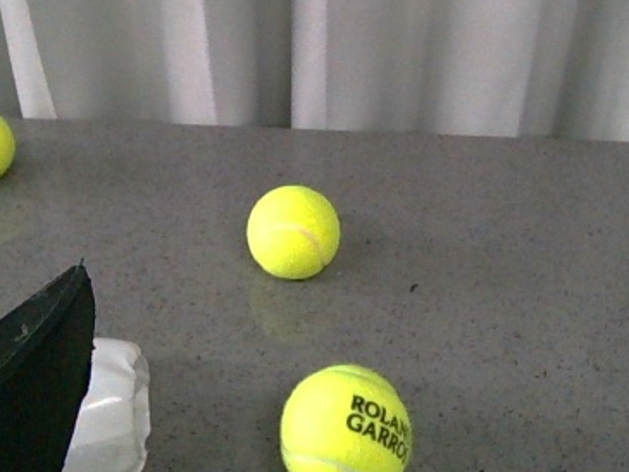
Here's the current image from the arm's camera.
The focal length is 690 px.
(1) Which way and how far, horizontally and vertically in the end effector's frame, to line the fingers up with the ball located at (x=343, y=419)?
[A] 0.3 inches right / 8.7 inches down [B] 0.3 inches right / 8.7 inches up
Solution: A
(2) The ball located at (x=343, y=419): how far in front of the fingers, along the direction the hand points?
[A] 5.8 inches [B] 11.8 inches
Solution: A
